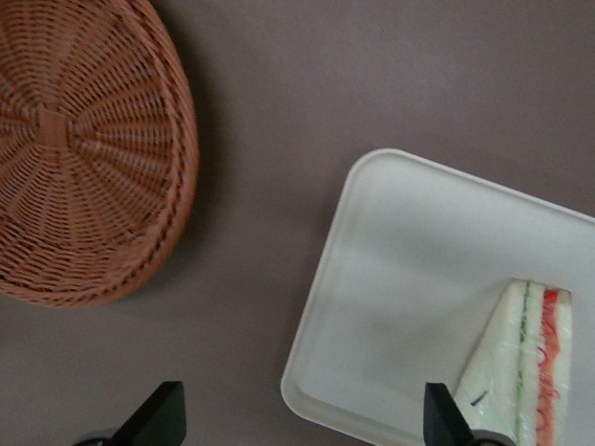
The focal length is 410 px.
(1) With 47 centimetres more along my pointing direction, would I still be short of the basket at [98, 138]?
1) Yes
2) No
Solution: 2) No
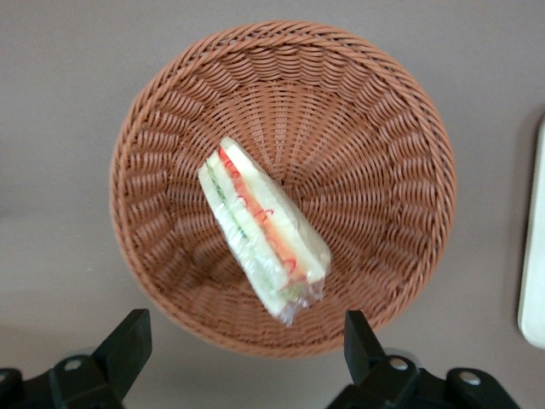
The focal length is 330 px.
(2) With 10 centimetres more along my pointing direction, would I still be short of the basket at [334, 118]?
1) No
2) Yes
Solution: 2) Yes
